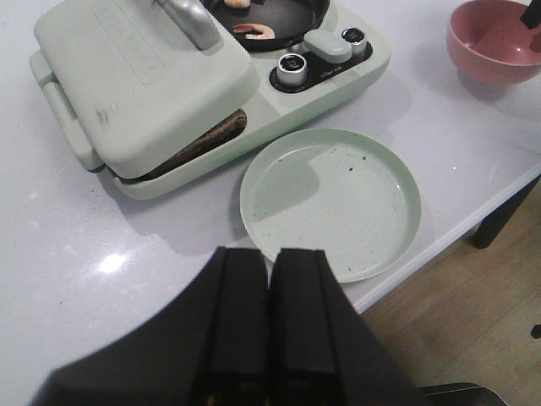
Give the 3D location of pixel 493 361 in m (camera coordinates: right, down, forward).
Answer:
(0.574, 0.458, 1.080)

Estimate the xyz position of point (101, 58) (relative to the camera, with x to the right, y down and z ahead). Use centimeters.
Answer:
(-16.8, -12.4, 41.3)

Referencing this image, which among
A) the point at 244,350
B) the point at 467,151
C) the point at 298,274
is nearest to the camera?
the point at 244,350

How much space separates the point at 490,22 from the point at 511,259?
0.905 metres

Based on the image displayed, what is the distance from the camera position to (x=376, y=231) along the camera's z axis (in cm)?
41.8

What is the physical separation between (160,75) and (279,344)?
34.8 cm

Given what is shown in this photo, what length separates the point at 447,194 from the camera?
1.465 feet

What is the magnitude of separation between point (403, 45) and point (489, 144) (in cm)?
19.1

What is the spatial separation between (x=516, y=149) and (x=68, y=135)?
480 mm

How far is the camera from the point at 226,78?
0.366 metres

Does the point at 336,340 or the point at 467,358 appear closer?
the point at 336,340

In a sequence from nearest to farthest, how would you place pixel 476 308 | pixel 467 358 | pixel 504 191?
1. pixel 504 191
2. pixel 467 358
3. pixel 476 308

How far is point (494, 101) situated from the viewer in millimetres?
520

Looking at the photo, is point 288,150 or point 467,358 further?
point 467,358

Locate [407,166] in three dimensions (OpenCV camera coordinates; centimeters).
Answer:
(15.4, -2.0, 46.9)

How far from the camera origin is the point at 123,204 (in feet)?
1.476

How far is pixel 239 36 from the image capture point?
504mm

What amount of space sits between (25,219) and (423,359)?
100.7cm

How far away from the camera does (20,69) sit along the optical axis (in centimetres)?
57.5

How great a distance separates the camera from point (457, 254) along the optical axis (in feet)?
4.090

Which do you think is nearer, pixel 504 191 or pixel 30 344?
pixel 30 344

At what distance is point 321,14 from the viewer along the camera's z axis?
50.1 cm

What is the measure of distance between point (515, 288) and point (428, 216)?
0.958 meters
